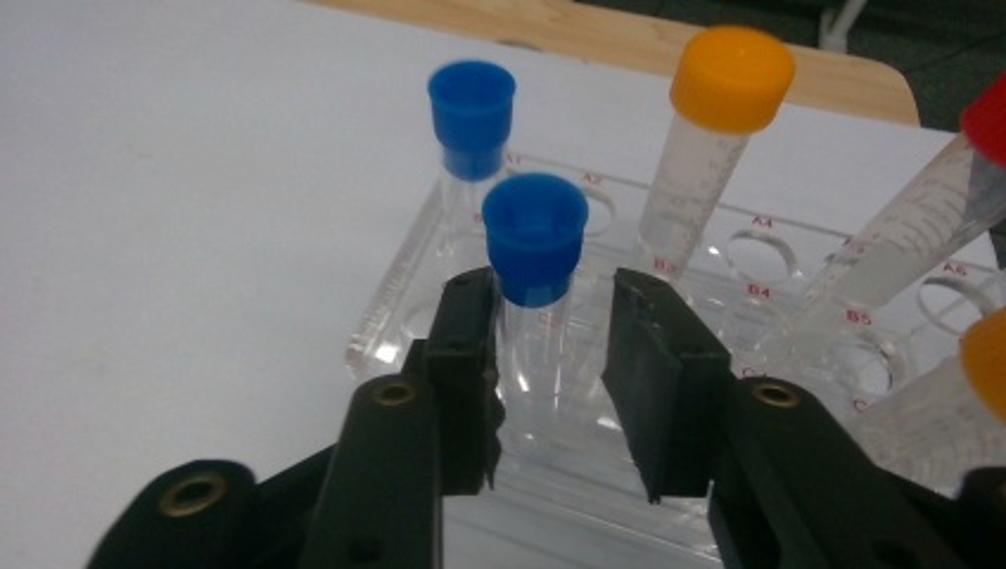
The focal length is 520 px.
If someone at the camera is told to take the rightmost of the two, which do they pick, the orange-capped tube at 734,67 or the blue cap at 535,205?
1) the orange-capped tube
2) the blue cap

1) the orange-capped tube

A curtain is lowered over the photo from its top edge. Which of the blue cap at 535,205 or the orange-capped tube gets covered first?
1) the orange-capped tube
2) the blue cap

1) the orange-capped tube

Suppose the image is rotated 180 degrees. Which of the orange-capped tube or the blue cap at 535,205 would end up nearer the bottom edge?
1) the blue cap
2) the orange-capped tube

2) the orange-capped tube

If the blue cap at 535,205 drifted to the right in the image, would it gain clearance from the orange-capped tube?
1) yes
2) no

2) no

